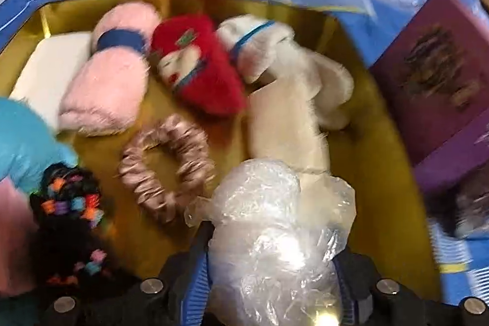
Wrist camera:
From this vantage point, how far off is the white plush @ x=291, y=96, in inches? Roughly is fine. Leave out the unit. 8
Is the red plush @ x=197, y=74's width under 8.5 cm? yes
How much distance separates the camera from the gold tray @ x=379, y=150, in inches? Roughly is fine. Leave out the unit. 7
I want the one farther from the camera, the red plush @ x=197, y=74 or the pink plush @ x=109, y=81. red plush
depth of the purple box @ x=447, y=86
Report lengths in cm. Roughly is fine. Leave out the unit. 16
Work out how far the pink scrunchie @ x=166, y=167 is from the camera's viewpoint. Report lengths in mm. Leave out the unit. 178
